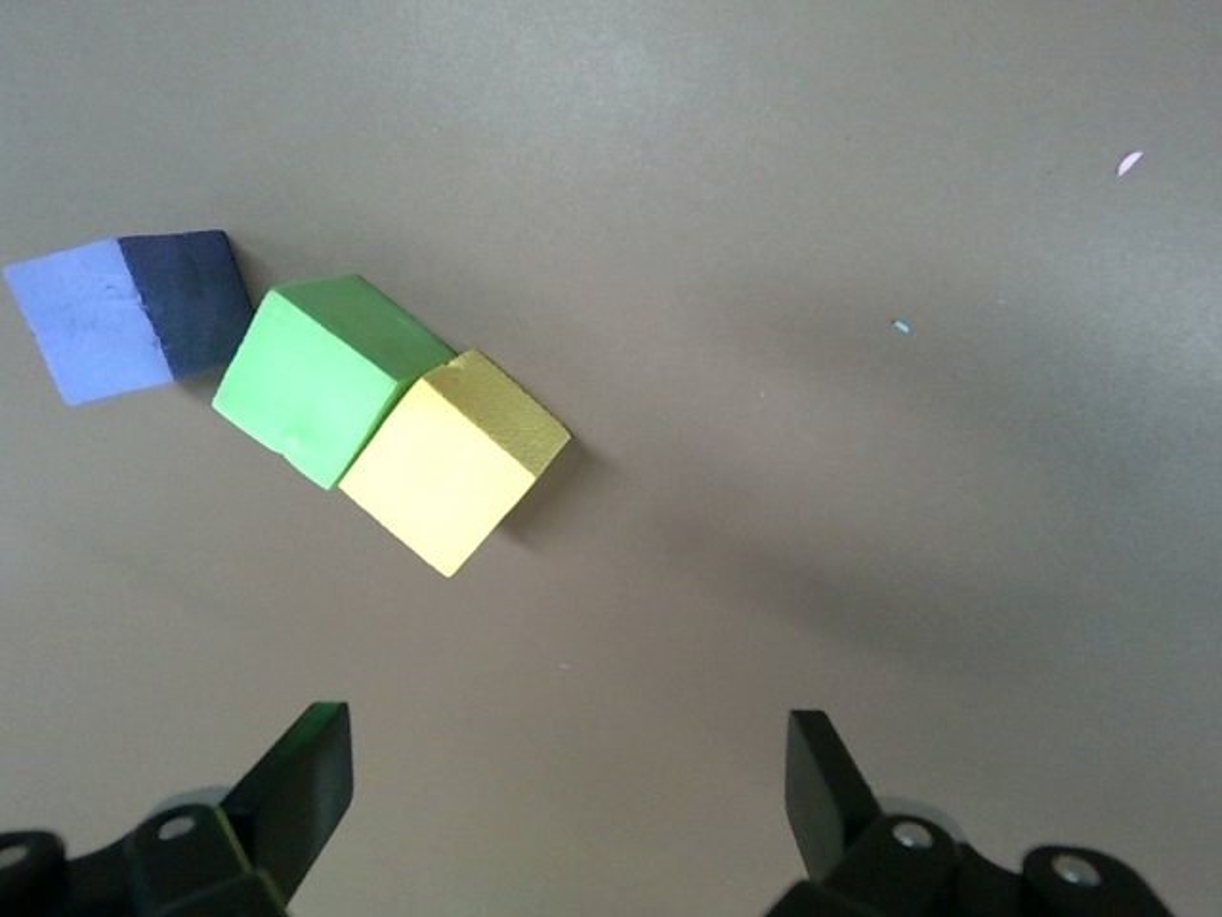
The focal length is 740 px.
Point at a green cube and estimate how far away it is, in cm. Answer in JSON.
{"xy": [329, 358], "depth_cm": 28.3}
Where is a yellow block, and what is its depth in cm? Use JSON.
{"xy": [461, 449], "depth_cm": 28.6}
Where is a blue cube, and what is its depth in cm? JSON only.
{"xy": [128, 314], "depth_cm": 29.3}
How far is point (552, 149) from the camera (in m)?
0.296
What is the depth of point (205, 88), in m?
0.315
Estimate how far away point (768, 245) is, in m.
0.293
